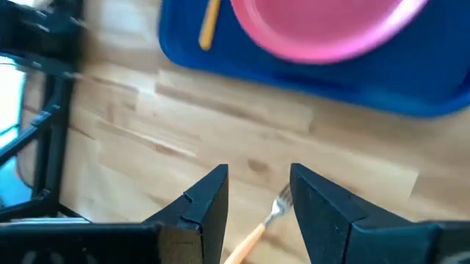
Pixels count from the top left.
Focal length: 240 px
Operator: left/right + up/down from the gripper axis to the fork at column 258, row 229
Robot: Right 2.0 centimetres, down 22.4 centimetres.
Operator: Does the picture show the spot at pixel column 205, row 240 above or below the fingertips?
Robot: Below.
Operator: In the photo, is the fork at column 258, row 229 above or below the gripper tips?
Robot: Below.
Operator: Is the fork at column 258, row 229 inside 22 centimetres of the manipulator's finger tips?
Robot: Nope.
